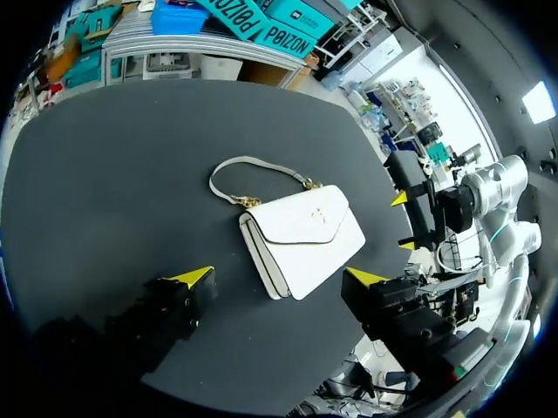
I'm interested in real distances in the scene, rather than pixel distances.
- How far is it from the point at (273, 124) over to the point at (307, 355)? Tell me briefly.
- Straight line: 48.3cm.
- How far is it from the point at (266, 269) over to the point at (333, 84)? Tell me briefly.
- Straight line: 411.4cm.
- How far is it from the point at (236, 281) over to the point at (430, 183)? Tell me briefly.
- Straight line: 38.7cm.
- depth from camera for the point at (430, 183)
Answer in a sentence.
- That's 26.9cm.
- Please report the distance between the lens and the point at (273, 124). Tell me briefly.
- Somewhere near 40.3cm.
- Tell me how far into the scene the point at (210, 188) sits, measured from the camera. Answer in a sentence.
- I'd say 26.7cm.
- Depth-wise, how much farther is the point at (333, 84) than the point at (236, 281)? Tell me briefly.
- Just about 290.2cm.
